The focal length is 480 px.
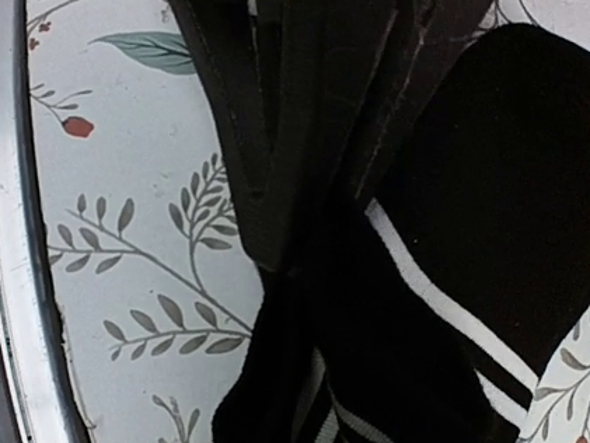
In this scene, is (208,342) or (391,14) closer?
(391,14)

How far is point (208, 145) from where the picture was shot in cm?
11.8

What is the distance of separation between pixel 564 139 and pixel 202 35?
4.49 inches

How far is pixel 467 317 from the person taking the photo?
112mm

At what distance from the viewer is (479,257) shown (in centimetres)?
11.8

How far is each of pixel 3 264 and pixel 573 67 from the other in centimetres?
18.7

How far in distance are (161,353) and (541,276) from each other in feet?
0.330

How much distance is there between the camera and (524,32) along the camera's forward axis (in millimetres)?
149

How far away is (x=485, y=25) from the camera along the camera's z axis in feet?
0.506

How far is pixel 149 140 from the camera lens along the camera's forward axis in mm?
115

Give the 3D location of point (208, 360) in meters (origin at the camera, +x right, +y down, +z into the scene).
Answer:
(-0.019, 0.031, 0.102)

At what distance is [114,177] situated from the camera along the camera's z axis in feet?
0.362

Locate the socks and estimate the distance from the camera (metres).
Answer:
(529,177), 0.129 metres

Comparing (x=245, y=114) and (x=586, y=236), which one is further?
(x=586, y=236)

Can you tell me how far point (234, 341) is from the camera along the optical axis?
104mm

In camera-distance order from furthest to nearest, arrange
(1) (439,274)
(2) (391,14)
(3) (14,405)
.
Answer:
(1) (439,274)
(3) (14,405)
(2) (391,14)

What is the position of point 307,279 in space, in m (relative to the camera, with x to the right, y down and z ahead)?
(0.002, 0.011, 0.091)

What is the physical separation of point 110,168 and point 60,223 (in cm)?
1.8
